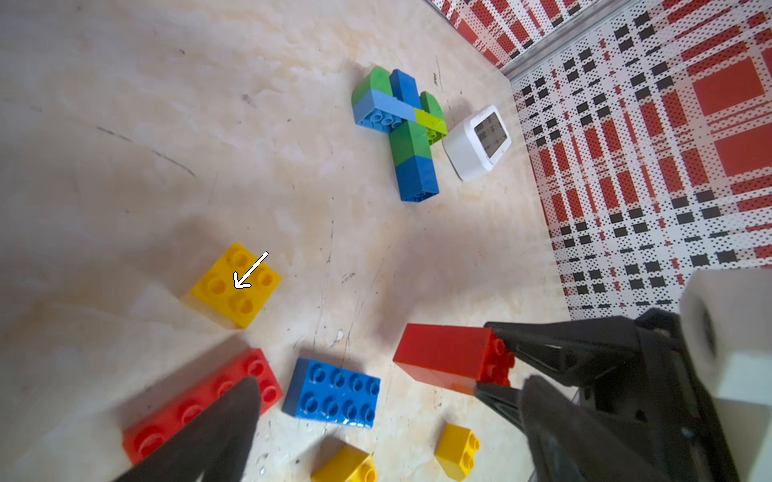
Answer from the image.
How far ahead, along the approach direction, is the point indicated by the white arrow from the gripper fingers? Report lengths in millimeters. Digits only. 52
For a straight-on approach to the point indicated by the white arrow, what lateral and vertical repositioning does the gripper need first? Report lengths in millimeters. left 79; up 4
